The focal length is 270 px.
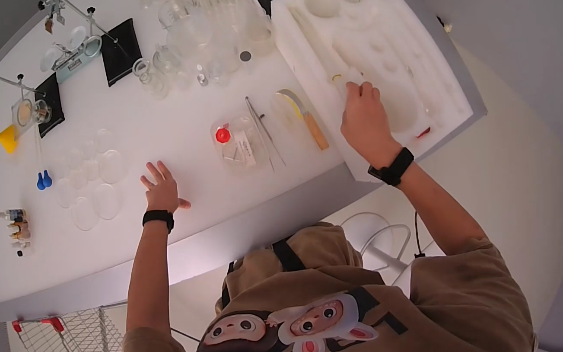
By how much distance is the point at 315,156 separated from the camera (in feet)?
2.066

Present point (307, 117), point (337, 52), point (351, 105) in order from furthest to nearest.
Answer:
point (307, 117)
point (337, 52)
point (351, 105)

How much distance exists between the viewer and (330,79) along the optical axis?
485 millimetres

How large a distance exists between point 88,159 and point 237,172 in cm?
43.4

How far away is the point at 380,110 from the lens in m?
0.408

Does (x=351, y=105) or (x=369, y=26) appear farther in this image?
(x=369, y=26)

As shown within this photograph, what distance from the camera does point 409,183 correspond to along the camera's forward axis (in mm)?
359

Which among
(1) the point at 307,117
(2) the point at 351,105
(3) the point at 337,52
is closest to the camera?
(2) the point at 351,105

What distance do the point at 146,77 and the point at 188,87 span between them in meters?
0.124

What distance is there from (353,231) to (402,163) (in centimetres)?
102.9

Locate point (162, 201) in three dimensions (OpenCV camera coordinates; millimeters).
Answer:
(-240, 57, 499)

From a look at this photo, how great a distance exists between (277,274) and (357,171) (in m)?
0.333

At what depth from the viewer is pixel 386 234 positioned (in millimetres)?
1398

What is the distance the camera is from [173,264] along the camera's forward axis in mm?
616

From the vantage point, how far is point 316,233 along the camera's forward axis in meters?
0.549

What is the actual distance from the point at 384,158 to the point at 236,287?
0.393m

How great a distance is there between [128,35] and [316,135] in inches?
25.07

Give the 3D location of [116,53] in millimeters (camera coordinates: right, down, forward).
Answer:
(-525, -370, 652)

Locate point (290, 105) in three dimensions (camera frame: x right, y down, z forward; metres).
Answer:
(0.022, -0.171, 0.632)

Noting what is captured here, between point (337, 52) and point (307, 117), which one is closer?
point (337, 52)

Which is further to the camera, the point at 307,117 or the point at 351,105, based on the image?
the point at 307,117

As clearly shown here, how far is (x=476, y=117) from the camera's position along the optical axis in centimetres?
68.3

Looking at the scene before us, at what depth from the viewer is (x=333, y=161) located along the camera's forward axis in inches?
24.83
